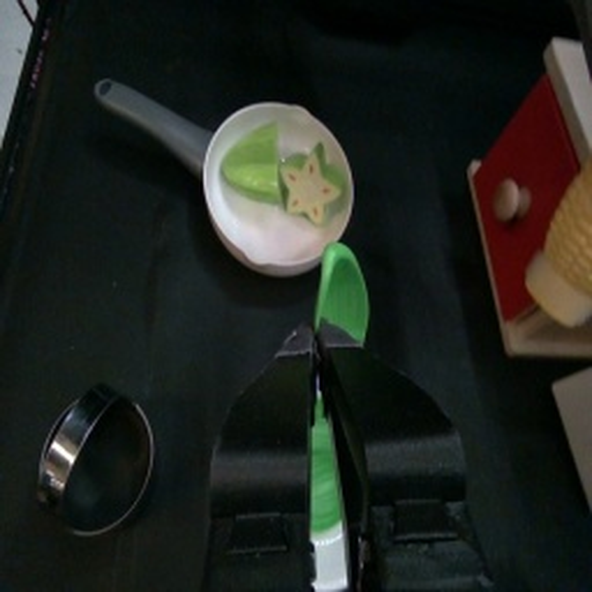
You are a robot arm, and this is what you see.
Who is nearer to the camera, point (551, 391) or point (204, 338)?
Point (204, 338) is nearer.

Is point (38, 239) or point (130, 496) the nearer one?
Point (130, 496) is closer.

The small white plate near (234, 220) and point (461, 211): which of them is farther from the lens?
The farther one is point (461, 211).

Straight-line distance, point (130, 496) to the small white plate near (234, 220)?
Just about 16.7 cm.

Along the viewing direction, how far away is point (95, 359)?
About 24.2 cm.

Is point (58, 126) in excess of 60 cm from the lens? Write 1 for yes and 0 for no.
0

